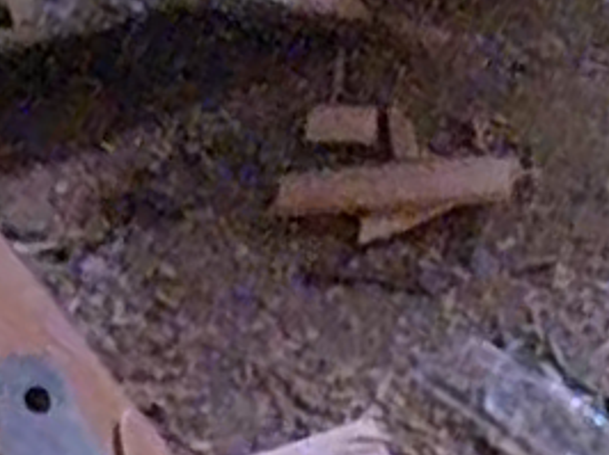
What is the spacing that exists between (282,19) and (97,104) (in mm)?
131

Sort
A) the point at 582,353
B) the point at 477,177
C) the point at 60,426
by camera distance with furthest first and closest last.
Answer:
the point at 477,177
the point at 582,353
the point at 60,426

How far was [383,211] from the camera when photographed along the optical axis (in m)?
0.817

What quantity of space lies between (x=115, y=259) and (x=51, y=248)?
39mm

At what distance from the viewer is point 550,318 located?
29.82 inches

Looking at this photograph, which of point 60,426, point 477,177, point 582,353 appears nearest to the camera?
point 60,426

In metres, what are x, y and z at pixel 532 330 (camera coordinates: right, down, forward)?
(0.123, 0.055, 0.754)

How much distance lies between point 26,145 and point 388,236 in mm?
234

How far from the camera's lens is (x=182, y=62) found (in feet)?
2.946

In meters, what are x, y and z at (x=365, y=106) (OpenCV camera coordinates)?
(0.038, -0.076, 0.872)

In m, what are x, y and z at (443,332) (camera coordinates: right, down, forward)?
(0.075, 0.057, 0.756)

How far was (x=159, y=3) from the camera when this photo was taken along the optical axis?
88.3 centimetres

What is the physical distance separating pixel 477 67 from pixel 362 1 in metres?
0.097

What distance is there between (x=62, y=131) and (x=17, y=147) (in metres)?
0.030

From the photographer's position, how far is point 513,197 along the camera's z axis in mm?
818

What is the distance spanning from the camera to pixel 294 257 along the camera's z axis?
0.802 meters

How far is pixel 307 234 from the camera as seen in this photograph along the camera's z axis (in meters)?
0.812

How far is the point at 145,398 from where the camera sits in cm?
75.1

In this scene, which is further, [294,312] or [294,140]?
[294,140]

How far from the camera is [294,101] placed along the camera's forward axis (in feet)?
2.877

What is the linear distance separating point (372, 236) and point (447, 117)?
10.8cm

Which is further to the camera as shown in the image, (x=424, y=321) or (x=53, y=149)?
(x=53, y=149)

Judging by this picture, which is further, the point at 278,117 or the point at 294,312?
the point at 278,117
